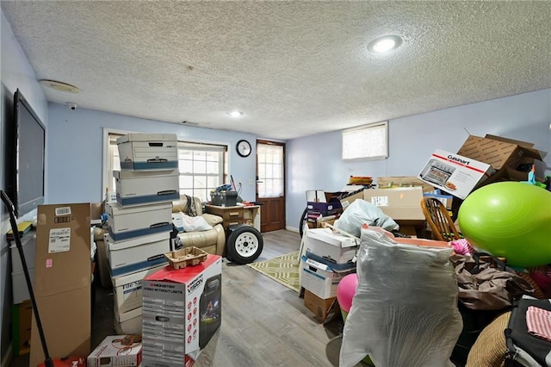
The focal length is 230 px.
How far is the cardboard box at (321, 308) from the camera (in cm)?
196.7
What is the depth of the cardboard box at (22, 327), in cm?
155.0
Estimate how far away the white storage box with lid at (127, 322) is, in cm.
177.5
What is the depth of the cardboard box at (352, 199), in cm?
332.9
